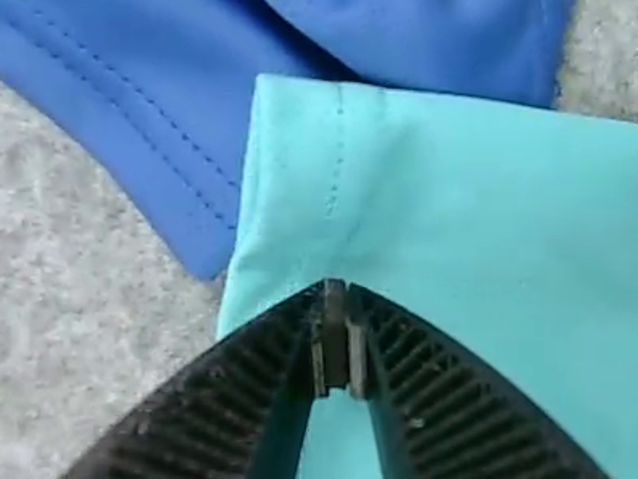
### Distance of the teal shirt located at (600, 283) relative to the spot at (624, 333), in centimeters?
roughly 1.1 cm

### The spot at (166, 228) is how far from the spot at (187, 321), in centimeters?
roughly 2.2 cm

### Is the gap between the camera and the teal shirt located at (600, 283) smaller than 5 cm?
no

### the spot at (469, 442) further than 12 cm from cam
no

### Tell me the distance from the viewpoint to the spot at (624, 333). [centimeters]
roughly 13.3 cm

### What depth would a depth sensor at the camera report for the spot at (121, 395), in centimeters?
roughly 14.7 cm

### Depth of the spot at (401, 255) from the viewer, in centimeters?
roughly 12.8 cm

### Depth estimate for the spot at (187, 321), please. [centimeters]
roughly 14.4 cm

